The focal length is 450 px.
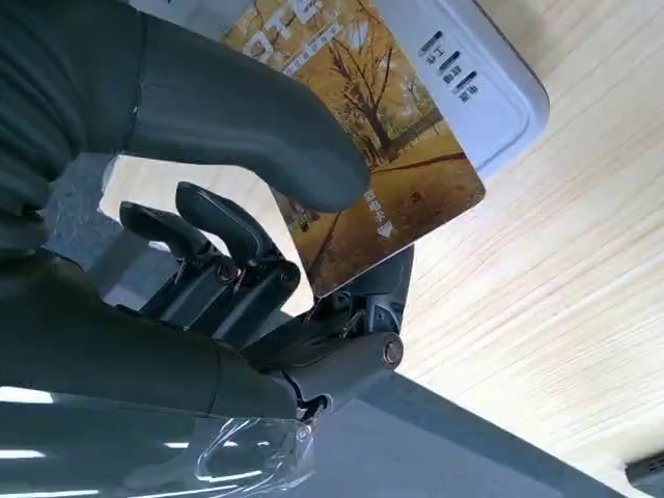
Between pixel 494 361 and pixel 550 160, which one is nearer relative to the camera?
pixel 550 160

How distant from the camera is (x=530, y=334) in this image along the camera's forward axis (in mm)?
247

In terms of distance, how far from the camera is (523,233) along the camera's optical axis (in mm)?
203

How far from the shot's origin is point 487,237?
207mm

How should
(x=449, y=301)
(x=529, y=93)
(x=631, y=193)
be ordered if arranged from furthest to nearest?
(x=449, y=301), (x=631, y=193), (x=529, y=93)

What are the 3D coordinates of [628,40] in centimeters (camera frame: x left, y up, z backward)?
(-10.0, 7.0, -14.4)

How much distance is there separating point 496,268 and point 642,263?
68mm

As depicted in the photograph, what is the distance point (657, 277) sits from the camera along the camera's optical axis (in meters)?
0.207

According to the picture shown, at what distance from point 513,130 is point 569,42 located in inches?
1.41

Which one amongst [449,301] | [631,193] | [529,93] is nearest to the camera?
[529,93]

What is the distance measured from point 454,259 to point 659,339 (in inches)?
5.10

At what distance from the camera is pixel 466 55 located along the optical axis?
140mm

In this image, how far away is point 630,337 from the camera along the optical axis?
0.780ft

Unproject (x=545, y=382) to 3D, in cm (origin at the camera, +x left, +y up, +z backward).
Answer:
(-13.5, -8.4, -27.4)

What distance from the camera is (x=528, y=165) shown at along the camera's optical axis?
0.180m

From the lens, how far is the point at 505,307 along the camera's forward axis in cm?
23.6

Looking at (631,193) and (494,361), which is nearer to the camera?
(631,193)

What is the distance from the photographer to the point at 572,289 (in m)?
0.221

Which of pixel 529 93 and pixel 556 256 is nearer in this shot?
pixel 529 93

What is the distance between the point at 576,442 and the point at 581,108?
0.846ft

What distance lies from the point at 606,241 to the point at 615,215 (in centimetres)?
1.5

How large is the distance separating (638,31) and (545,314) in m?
0.144

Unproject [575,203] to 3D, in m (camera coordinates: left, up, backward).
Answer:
(-0.106, 0.020, -0.188)
